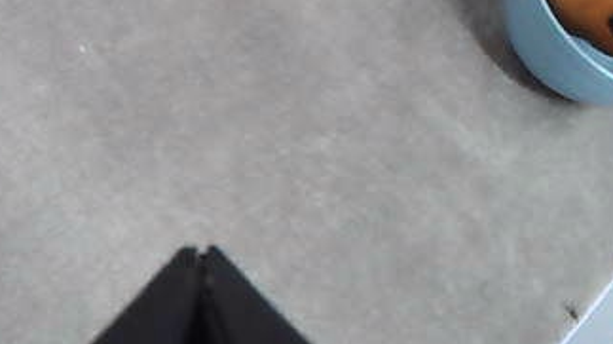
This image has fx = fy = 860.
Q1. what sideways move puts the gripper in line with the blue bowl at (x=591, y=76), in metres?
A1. That's 0.201 m right.

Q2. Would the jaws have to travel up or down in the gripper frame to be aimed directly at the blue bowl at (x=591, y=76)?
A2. It's down.

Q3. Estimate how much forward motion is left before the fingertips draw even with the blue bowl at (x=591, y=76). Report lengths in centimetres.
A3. Something like 31.6 cm.

